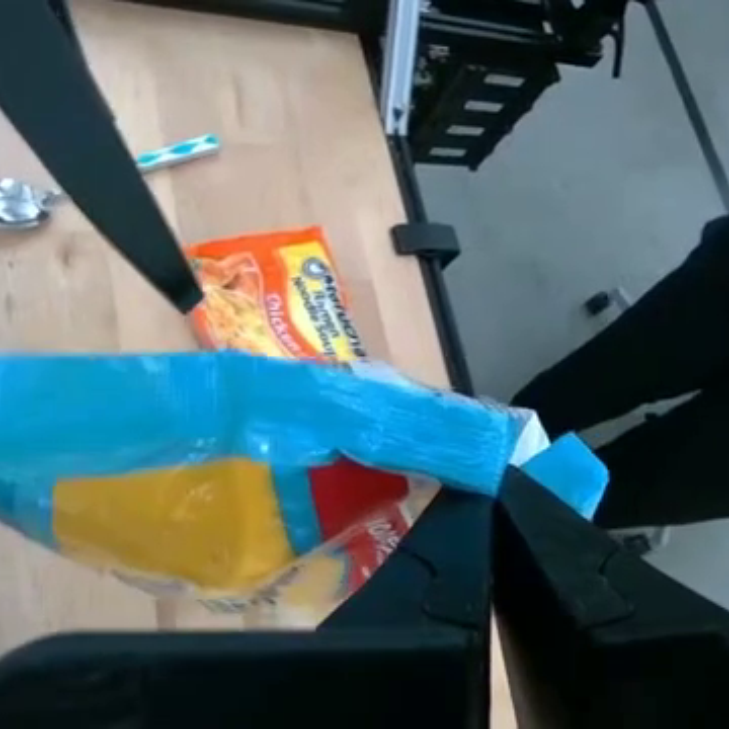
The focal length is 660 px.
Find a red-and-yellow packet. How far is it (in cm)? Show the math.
Location: (272, 312)
Edge pixels: (192, 311), (343, 292)
Apparent size = sqrt((343 - 192)^2 + (311 - 292)^2) = 152 px
Real size ≈ 10.4 cm
Depth = focal length * real size / apparent size = 660 * 10.4 / 152 = 45.2 cm
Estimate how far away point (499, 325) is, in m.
1.584
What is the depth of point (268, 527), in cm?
9.6
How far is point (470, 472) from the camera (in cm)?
9.1
